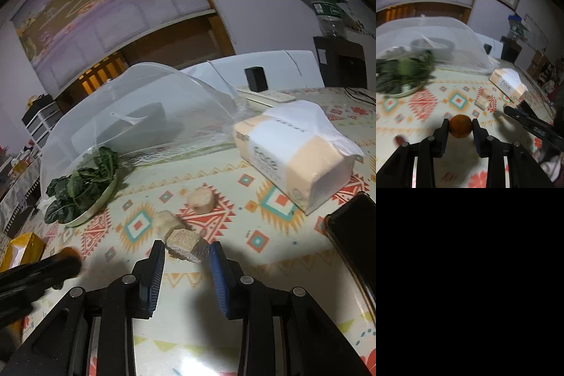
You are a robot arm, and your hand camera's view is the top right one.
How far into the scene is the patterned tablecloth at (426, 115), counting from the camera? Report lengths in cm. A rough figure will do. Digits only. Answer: 18
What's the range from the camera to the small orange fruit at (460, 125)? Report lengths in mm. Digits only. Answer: 103
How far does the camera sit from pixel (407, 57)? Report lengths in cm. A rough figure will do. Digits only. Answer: 18
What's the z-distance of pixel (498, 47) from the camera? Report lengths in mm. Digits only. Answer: 859
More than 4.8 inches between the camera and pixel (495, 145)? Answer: no
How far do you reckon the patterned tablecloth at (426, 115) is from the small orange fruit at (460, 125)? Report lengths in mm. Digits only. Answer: 111
